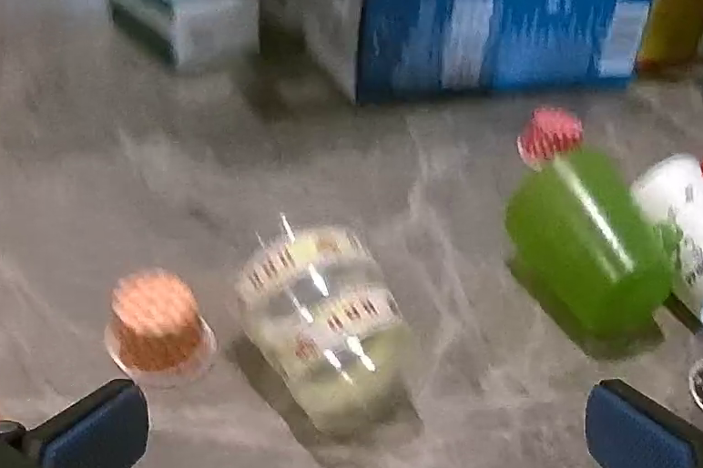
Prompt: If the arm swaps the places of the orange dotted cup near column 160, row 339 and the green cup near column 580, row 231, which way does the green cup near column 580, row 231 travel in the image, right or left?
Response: left

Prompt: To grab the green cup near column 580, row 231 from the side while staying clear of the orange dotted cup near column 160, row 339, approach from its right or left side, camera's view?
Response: right

